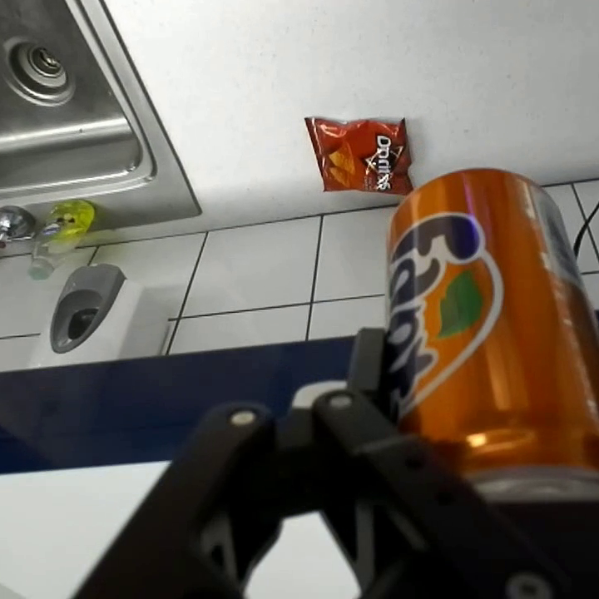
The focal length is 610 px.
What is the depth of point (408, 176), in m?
0.918
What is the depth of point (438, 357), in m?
0.135
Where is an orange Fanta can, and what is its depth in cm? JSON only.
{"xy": [497, 333], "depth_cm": 13.4}
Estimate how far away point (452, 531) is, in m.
0.081
